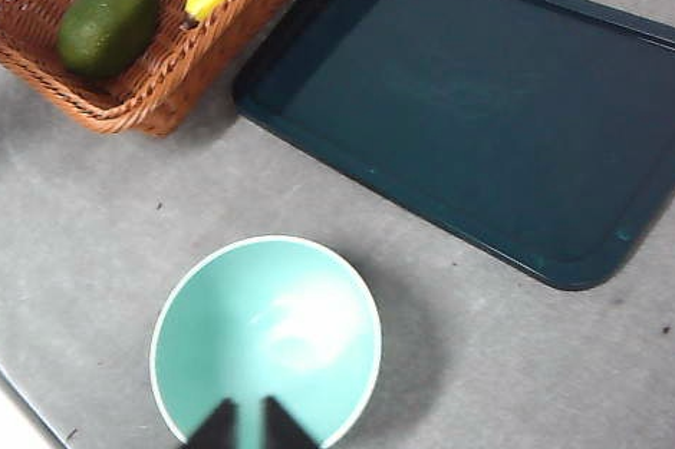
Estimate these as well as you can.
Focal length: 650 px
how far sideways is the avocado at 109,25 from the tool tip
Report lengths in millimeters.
left by 98 millimeters
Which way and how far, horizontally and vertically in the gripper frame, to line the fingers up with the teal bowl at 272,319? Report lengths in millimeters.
right by 14 millimeters; down by 97 millimeters
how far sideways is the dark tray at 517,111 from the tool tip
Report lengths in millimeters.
right by 156 millimeters
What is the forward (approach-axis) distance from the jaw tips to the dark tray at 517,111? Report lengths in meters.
0.278 meters
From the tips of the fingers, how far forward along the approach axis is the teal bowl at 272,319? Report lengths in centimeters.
24.0 centimeters
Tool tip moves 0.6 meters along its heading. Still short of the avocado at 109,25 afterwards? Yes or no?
no
